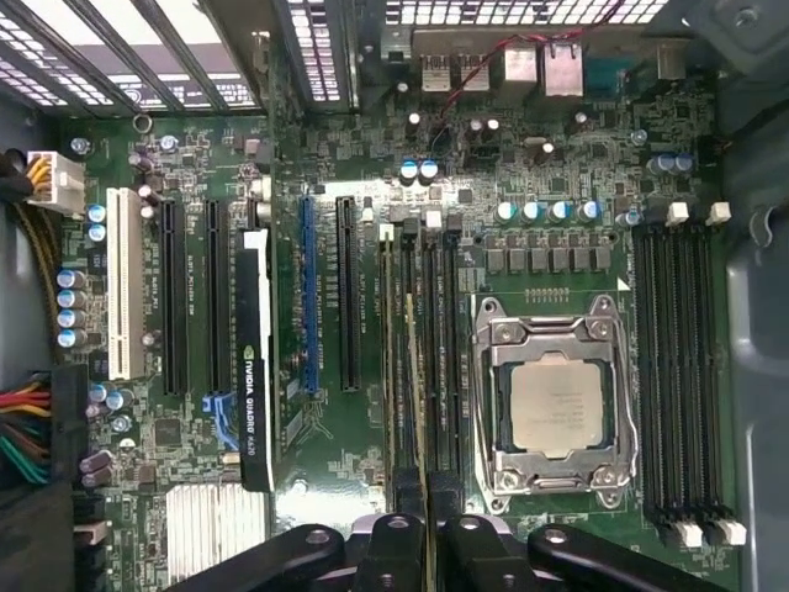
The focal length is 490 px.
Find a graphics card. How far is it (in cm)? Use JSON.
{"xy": [255, 358], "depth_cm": 16.2}
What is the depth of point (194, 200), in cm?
23.2
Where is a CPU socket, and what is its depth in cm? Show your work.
Location: (557, 400)
Endpoints: (550, 317), (556, 493)
Size in the image = sqrt((556 - 550)**2 + (493 - 317)**2) = 176 px
Physical size ~ 8.3 cm
Depth = focal length * physical size / size in the image = 490 * 8.3 / 176 = 23.1 cm
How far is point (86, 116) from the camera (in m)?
0.229
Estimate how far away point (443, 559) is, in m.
0.114
